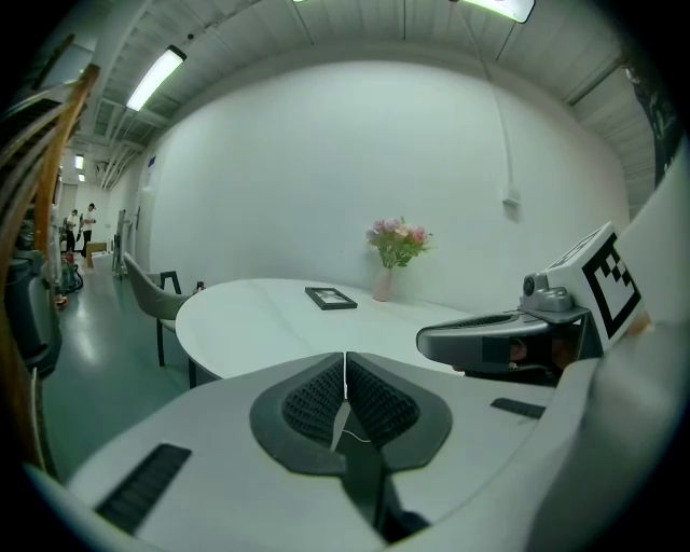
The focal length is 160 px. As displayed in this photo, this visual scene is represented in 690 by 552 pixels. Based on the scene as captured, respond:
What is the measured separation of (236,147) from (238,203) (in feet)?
1.48

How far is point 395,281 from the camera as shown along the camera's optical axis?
0.74m

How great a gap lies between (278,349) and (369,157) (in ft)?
2.81

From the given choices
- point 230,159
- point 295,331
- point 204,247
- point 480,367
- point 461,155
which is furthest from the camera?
point 204,247

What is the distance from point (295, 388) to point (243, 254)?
1.04 metres

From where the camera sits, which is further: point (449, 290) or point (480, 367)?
point (449, 290)

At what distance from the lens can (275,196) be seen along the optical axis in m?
0.82

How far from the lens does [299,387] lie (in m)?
0.07

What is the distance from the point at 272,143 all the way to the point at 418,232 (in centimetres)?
98.4

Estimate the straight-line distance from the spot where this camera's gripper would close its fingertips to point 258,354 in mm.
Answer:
194

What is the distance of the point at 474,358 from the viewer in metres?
0.09

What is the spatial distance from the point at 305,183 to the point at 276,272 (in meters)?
0.50

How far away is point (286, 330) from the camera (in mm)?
307

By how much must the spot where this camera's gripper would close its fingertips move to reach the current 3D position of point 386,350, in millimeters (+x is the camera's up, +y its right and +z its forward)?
(-102, 76, 186)

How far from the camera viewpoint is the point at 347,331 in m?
0.35

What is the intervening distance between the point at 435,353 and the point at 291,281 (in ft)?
2.06

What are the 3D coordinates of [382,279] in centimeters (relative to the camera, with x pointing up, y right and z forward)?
(-3.0, 14.9, 61.8)

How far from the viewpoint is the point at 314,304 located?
46.9 cm

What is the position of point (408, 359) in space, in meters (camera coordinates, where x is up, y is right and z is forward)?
(-0.167, 0.122, 0.276)

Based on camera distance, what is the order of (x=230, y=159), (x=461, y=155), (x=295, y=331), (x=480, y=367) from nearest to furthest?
(x=480, y=367)
(x=295, y=331)
(x=461, y=155)
(x=230, y=159)

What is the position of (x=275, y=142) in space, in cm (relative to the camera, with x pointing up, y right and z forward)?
(78.1, -41.1, 79.0)

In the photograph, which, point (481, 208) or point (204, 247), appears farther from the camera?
point (204, 247)

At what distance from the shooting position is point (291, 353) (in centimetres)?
24.4

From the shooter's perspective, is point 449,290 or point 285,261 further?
point 285,261

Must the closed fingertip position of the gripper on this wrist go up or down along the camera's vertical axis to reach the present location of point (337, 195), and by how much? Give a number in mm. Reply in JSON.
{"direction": "up", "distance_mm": 426}

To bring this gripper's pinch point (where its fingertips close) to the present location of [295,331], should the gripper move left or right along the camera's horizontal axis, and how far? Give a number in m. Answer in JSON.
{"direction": "left", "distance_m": 0.105}

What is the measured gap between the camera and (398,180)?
0.68 m
